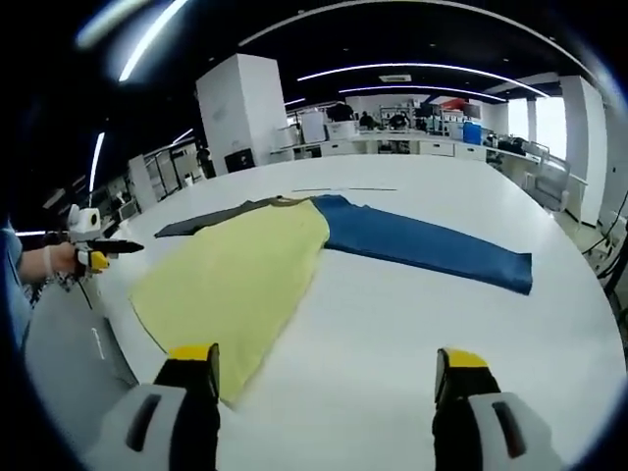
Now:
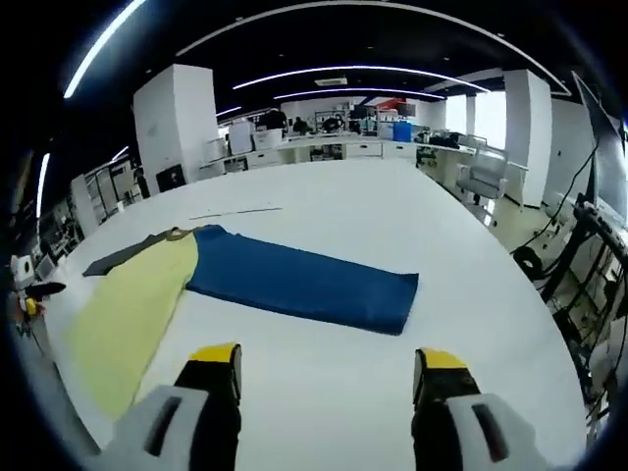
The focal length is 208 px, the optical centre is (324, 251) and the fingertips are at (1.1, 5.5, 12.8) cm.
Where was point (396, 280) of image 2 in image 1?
[516, 256]
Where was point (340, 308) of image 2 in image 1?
[485, 271]
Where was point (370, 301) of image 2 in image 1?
[504, 269]
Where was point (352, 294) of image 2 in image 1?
[490, 262]
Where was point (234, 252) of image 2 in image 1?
[369, 219]
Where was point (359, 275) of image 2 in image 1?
[488, 249]
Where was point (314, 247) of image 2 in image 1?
[441, 224]
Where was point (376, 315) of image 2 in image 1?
[512, 279]
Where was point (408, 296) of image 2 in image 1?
[527, 270]
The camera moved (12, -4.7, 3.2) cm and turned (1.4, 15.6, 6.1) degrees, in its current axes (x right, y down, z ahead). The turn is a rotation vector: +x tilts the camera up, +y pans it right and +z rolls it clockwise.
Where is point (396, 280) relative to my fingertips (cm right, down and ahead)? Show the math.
Same point in image 1: (516, 256)
Lens distortion: too large to triangulate
Depth ≈ 22.6 cm
Right of the camera ≈ 8.3 cm
Down from the camera ≈ 3.3 cm
From the fingertips = (right, down, depth) - fingertips = (8.3, 3.3, 22.6) - (1.1, 5.5, 12.8) = (7.2, -2.2, 9.8) cm
Between the fingers? no
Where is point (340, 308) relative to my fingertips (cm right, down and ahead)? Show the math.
Same point in image 1: (485, 271)
Lens distortion: too large to triangulate
Depth ≈ 20.4 cm
Right of the camera ≈ 1.6 cm
Down from the camera ≈ 5.8 cm
From the fingertips = (right, down, depth) - fingertips = (1.6, 5.8, 20.4) - (1.1, 5.5, 12.8) = (0.5, 0.3, 7.6) cm
Between the fingers? no
